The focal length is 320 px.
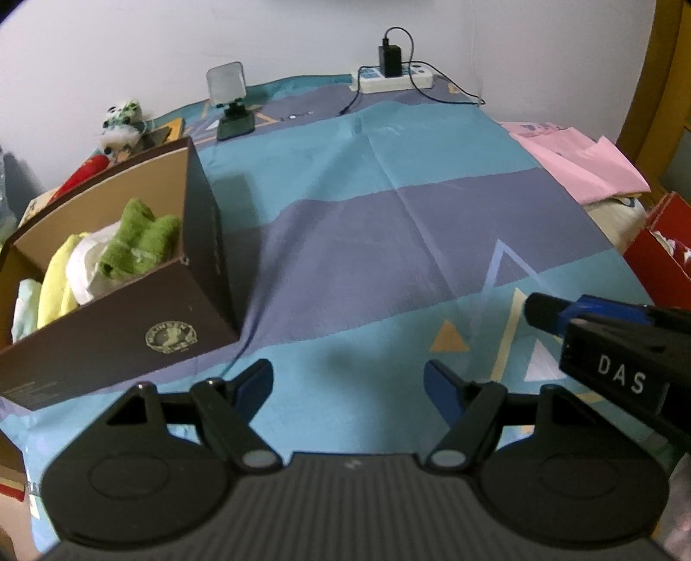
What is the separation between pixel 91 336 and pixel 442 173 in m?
0.42

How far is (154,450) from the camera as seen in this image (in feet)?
0.18

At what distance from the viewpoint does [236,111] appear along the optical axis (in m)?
0.53

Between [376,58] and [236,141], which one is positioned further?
[376,58]

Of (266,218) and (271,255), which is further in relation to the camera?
(266,218)

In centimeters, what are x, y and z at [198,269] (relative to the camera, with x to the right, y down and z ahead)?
(-11.0, -1.2, 20.3)

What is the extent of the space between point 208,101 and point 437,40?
1.762 ft

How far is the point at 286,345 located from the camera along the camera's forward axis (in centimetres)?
26.3

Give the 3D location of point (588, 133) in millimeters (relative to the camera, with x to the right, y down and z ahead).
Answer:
(878, -582, 878)

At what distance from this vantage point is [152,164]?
0.29 m

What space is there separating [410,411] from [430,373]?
114mm

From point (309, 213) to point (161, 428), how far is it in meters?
0.31

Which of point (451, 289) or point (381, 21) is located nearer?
point (451, 289)

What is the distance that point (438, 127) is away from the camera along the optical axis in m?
0.47

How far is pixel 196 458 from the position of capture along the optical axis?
0.181 ft

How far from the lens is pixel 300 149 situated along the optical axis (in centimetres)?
43.9

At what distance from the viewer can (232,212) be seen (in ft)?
1.21

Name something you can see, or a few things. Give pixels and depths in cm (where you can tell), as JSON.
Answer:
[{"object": "blue patterned sheet", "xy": [389, 225], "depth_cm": 34.1}, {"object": "green towel", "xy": [138, 242], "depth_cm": 21.5}, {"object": "phone stand", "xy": [229, 99], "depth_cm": 47.3}, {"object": "yellow cloth", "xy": [54, 281]}, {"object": "white cloth", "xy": [89, 263], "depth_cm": 20.7}, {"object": "dark brown cardboard box", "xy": [130, 328], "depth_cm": 19.5}]
